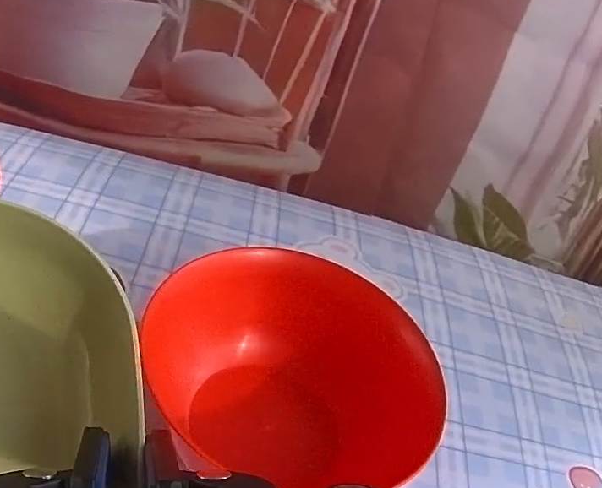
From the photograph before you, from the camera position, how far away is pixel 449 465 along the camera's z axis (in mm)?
273

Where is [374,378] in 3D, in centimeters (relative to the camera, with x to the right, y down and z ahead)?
(3.2, 5.5, 26.0)

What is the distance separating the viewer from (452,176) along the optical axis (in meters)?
0.534

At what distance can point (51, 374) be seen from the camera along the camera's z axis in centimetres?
16.1

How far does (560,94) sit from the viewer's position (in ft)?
1.569

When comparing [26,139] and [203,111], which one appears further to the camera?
[203,111]

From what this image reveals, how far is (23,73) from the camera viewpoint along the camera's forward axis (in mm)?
464

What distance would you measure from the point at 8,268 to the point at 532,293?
344mm

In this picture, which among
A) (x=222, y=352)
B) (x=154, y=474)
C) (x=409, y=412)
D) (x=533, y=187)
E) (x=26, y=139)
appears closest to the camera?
(x=154, y=474)

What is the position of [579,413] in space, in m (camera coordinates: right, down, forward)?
(0.166, 0.090, 0.331)

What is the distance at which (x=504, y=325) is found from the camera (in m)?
0.368

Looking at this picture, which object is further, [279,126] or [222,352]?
[279,126]

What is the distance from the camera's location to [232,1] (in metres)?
0.441

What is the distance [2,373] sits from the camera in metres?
0.158

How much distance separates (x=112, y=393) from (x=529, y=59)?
0.430 m

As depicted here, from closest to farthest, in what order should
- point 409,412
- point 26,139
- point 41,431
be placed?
1. point 41,431
2. point 409,412
3. point 26,139

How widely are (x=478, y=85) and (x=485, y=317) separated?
0.671ft

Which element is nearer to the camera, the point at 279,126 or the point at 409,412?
the point at 409,412

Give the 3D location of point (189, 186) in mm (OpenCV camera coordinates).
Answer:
(-67, -36, 383)

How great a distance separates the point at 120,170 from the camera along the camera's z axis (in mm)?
375

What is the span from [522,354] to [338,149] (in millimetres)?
246

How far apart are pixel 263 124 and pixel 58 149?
186 millimetres

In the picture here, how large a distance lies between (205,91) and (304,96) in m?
0.079
